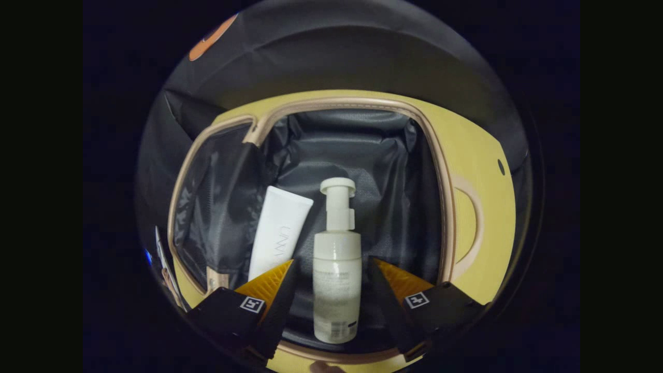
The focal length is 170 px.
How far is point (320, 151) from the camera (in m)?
0.24
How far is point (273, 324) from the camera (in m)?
0.07
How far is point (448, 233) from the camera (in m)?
0.13
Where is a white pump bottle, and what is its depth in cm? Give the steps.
Position in the image: (337, 244)
Opposite edges: (313, 260), (361, 260)
Size in pixels = 361 − 313 = 48 px
True size ≈ 3.9 cm
Depth = focal length × true size ÷ size in pixels = 170 × 3.9 ÷ 48 = 13.8 cm
